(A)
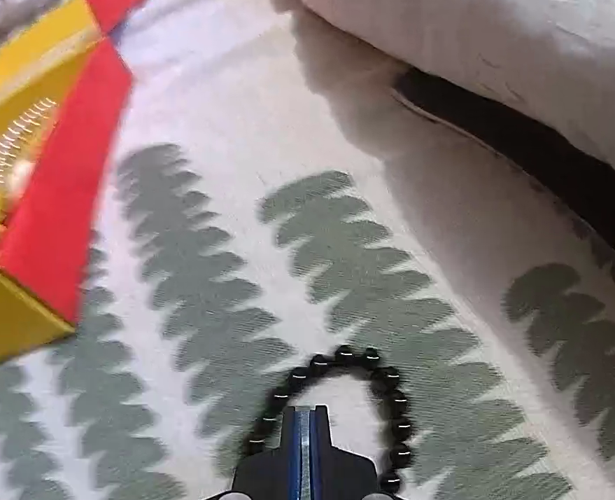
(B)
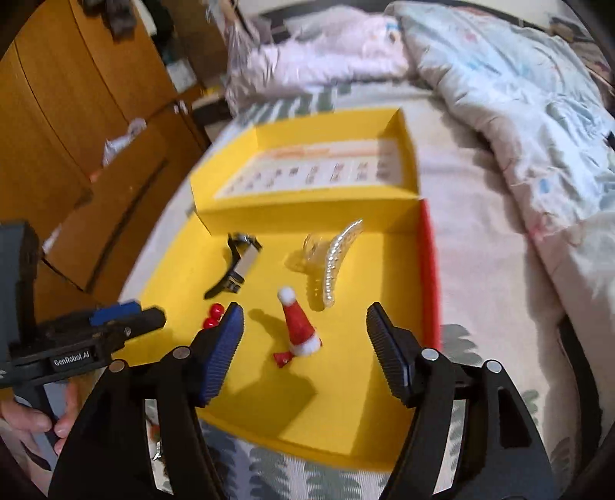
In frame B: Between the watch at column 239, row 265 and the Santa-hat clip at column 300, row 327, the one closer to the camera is the Santa-hat clip.
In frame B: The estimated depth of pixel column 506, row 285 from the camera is 18.9 cm.
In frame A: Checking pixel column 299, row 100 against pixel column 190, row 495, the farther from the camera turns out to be pixel column 299, row 100.
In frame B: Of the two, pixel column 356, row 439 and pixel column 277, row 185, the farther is pixel column 277, row 185.
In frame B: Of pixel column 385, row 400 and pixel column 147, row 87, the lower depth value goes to pixel column 385, row 400.
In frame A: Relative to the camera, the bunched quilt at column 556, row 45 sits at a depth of 12.3 cm.
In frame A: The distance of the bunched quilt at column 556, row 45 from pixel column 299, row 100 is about 16.6 cm.
